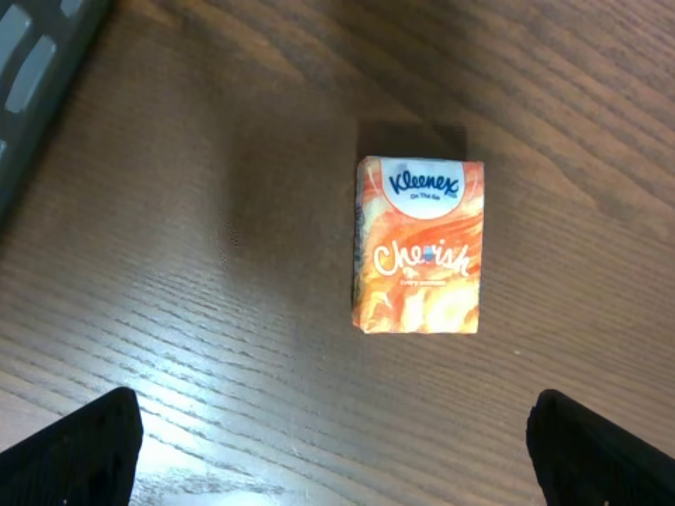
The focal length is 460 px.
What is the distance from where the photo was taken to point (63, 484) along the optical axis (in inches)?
2.80

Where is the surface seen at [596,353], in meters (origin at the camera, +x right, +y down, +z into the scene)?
(0.136, 0.053, 0.239)

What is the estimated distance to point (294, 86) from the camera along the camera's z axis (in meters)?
0.210

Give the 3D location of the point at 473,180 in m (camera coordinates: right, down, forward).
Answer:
(0.057, -0.031, 0.194)

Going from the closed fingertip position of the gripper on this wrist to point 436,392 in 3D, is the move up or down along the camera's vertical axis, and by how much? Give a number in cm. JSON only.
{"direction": "down", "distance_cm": 3.5}

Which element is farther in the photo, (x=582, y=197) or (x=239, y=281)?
(x=582, y=197)

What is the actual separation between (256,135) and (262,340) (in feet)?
0.309

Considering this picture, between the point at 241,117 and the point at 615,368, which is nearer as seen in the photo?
the point at 241,117

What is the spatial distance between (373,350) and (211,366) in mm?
76

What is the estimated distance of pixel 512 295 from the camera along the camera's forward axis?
9.08 inches

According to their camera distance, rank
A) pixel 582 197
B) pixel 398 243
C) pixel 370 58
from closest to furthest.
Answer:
pixel 398 243 → pixel 370 58 → pixel 582 197

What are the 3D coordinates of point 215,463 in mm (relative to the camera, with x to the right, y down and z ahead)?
(-56, 97, 210)

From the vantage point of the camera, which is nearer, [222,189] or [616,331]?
[222,189]

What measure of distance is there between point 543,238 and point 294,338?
134 millimetres

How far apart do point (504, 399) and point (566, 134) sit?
5.45 inches

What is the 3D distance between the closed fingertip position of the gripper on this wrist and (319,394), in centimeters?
12.6

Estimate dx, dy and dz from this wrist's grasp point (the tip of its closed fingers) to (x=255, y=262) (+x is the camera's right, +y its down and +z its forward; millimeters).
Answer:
(-36, -30, 115)

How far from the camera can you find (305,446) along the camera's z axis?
21.6 cm

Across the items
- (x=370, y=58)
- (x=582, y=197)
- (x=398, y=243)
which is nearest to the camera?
(x=398, y=243)

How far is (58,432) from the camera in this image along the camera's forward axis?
7.2 centimetres

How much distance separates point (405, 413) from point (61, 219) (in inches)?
7.15

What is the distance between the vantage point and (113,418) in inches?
3.42

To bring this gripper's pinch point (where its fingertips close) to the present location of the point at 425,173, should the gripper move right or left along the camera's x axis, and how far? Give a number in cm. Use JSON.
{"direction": "right", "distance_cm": 3.9}

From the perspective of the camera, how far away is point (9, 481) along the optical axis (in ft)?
0.195

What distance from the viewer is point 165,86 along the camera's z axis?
0.658ft

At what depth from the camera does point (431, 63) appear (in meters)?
0.220

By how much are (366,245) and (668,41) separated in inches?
7.87
